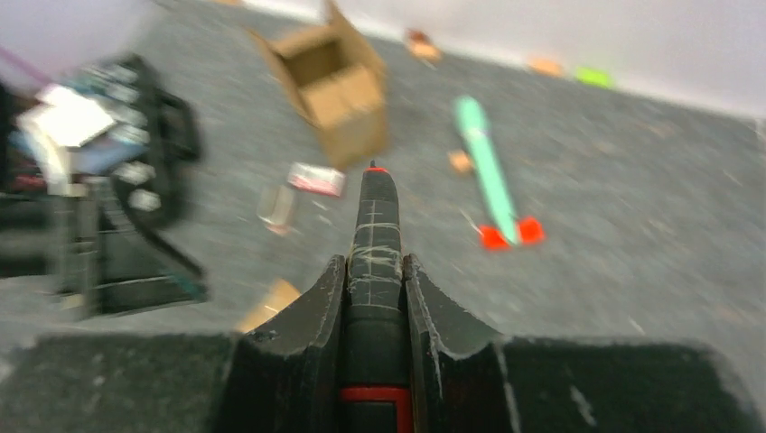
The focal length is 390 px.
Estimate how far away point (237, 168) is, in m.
0.623
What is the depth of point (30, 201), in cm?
28.1
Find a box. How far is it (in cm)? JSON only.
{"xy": [325, 63], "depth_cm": 60.2}
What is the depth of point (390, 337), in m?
0.106
